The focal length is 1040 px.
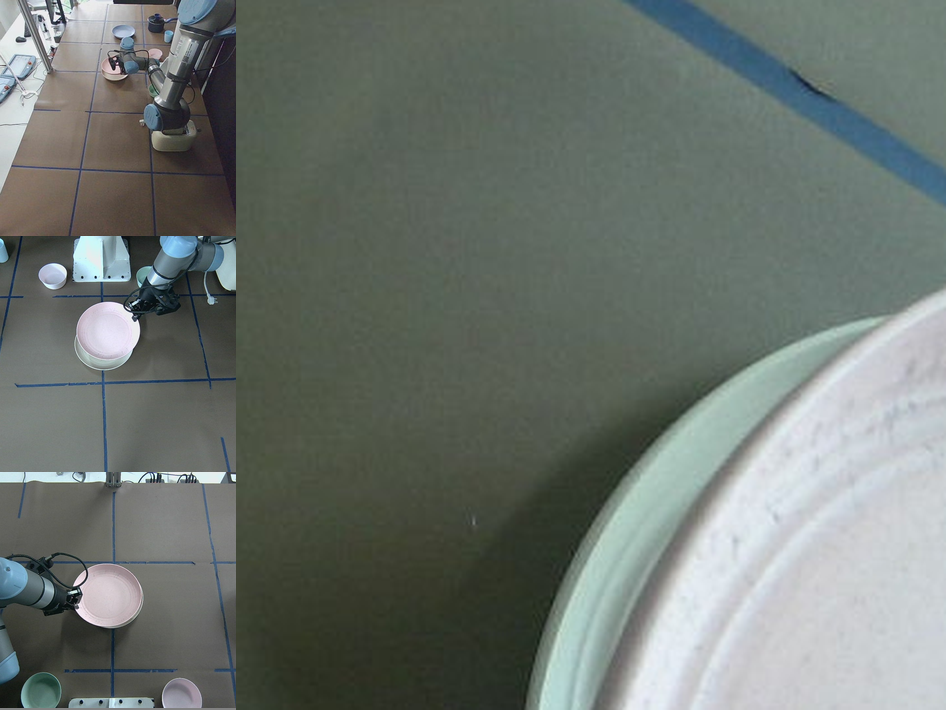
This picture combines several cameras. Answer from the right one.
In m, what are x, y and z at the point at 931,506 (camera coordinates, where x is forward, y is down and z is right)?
(0.210, 0.030, 0.066)

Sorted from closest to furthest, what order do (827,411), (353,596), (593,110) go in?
(827,411) → (353,596) → (593,110)

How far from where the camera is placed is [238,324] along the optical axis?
23.6 cm

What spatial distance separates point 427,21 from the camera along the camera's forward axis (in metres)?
0.26

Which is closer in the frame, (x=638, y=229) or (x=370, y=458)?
(x=370, y=458)

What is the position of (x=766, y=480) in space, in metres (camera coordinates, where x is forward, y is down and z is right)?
(0.184, 0.022, 0.030)

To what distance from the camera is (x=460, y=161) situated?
0.26 meters

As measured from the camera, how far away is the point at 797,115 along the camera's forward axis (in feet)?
0.98

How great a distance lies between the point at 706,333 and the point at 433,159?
0.283 feet

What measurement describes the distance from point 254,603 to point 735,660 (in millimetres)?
114

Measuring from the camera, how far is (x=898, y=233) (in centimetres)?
31.1

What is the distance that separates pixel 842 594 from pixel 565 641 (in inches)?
2.77

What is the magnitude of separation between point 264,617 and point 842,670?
12.9 cm

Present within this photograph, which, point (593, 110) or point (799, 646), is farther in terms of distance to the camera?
point (593, 110)

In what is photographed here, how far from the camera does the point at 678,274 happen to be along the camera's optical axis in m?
0.28

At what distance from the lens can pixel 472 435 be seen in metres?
0.26

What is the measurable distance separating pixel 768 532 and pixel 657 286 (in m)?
0.10

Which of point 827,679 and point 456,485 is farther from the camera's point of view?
point 456,485

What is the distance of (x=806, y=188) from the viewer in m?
0.30

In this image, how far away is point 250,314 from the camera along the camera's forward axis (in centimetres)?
23.7

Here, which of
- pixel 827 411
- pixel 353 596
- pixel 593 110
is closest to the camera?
pixel 827 411

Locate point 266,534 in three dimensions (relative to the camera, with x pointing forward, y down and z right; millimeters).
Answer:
(236, 42, -76)

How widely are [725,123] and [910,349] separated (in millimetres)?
117
